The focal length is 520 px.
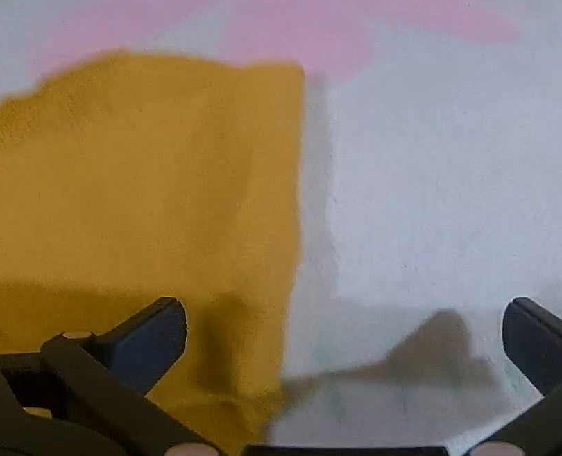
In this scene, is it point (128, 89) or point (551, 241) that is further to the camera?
point (128, 89)

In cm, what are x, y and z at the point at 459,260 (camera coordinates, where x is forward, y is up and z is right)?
(17.1, -1.2, 6.1)

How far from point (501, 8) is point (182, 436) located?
0.261 metres

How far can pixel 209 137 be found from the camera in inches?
7.93

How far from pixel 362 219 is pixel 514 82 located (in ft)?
0.334

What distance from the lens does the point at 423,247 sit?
0.176m

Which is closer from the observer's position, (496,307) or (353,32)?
(496,307)

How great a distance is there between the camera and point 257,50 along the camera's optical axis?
239 millimetres

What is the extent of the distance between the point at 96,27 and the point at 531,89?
23.5 cm

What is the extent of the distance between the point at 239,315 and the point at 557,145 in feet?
0.473

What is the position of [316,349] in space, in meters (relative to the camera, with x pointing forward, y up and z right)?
(0.162, -0.039, 0.011)

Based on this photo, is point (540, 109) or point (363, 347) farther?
point (540, 109)

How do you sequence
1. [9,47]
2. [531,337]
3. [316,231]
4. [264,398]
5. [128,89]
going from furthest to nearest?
1. [9,47]
2. [128,89]
3. [316,231]
4. [264,398]
5. [531,337]

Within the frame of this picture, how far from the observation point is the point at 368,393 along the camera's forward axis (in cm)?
15.3

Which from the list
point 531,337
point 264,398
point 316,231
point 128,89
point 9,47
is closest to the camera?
point 531,337

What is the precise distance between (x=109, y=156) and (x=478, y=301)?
0.497 ft

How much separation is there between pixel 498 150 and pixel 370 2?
112 mm

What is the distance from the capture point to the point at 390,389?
0.500 feet

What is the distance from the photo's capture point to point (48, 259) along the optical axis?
0.605 ft

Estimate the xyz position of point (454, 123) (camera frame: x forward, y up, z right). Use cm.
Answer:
(20.3, 4.3, 7.1)

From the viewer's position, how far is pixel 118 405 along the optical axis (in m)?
0.074

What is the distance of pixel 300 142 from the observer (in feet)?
0.647

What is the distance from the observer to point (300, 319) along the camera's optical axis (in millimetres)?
168
